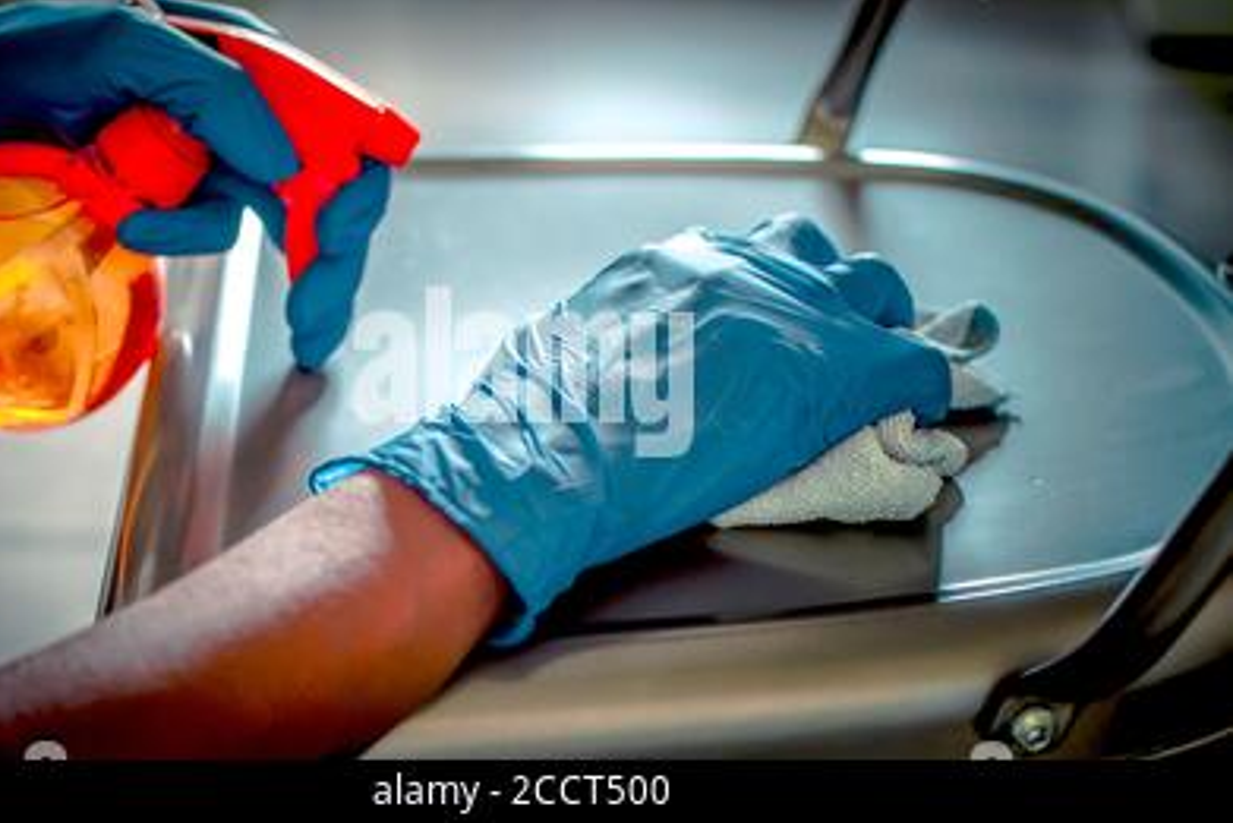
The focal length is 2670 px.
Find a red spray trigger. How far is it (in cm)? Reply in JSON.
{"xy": [313, 124], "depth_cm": 83.6}
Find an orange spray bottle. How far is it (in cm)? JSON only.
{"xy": [58, 260], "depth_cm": 80.2}
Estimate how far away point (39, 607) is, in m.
1.196
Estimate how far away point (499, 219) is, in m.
1.070
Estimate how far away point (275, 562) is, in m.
0.777
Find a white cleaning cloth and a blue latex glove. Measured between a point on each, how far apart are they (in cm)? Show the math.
White cleaning cloth: at (887, 446), depth ≈ 83.6 cm
Blue latex glove: at (748, 402), depth ≈ 81.5 cm
Gap across the image ≈ 4.7 cm
Depth gap = 83.6 - 81.5 = 2.1 cm
Total distance = √(gap across the image² + depth gap²) = √(4.7² + 2.1²) = 5.1 cm
